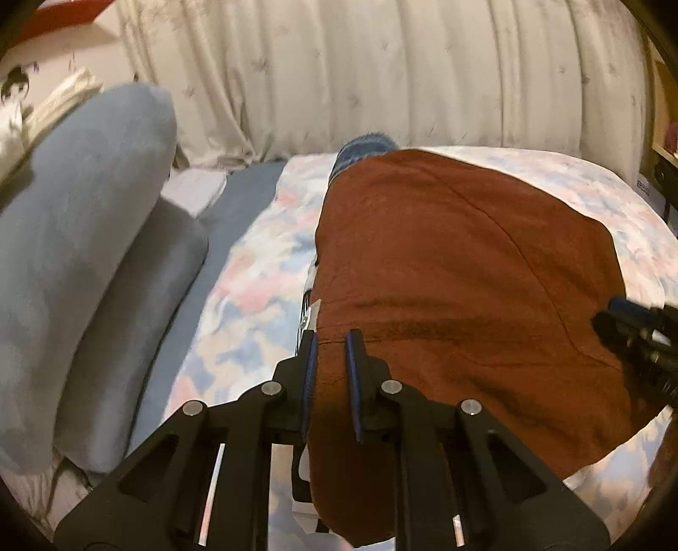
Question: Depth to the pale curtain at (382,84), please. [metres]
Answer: ~0.844 m.

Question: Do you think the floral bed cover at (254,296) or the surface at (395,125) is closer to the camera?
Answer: The floral bed cover at (254,296).

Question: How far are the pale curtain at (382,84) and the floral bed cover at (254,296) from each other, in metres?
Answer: ~0.931 m.

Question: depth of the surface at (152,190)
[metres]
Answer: ~0.374 m.

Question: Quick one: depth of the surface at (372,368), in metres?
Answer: ~0.091 m.

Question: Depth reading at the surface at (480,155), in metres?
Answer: ~0.893 m.

